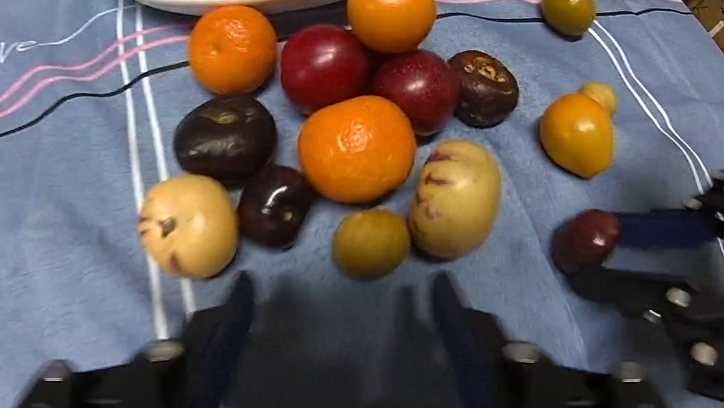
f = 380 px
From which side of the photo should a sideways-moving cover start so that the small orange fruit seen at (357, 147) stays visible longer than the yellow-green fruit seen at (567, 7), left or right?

Right.

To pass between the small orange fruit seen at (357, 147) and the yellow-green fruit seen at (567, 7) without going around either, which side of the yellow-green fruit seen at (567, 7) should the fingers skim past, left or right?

Left.

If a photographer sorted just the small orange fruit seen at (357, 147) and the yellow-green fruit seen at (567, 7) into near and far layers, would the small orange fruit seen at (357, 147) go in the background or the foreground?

The foreground.

